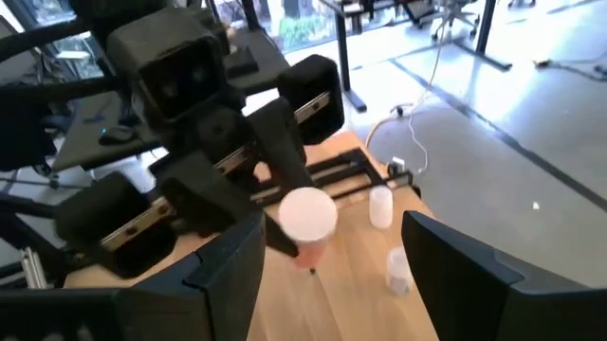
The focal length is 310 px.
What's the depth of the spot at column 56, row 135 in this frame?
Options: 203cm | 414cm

203cm

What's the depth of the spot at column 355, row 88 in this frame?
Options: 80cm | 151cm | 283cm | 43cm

283cm

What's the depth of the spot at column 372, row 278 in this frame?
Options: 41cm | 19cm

41cm

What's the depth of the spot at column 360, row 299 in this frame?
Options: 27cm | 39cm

39cm

